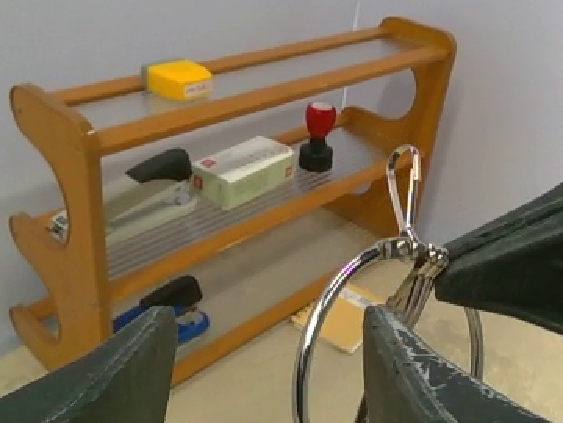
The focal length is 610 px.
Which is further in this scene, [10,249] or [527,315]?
[10,249]

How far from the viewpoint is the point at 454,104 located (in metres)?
0.810

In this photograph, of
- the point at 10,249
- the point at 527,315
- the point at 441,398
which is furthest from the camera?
the point at 10,249

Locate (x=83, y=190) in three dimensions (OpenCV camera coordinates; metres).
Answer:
(-0.139, -0.015, 0.431)

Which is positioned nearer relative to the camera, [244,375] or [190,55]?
[244,375]

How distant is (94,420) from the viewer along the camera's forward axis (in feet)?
0.287

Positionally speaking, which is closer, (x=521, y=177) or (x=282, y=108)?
(x=521, y=177)

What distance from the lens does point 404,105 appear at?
0.837 meters

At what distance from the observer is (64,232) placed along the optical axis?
1.705ft

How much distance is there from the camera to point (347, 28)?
883mm

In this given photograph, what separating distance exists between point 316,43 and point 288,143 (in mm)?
134

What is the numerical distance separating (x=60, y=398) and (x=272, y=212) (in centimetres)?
53.9

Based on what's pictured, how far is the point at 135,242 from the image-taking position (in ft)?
1.860

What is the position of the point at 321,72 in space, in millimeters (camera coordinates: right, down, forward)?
(41, -139, 614)

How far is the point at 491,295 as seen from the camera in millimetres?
194

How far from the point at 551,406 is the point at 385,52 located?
1.409ft

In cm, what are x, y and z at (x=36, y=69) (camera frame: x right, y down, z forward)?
(-23.0, -13.3, 58.0)

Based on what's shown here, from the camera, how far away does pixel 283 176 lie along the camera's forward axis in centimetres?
68.0

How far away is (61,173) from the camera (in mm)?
448

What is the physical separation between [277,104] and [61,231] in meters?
0.215

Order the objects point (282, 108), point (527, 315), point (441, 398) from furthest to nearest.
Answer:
point (282, 108) → point (527, 315) → point (441, 398)

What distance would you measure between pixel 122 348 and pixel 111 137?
340mm

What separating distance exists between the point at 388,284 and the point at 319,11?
0.377m
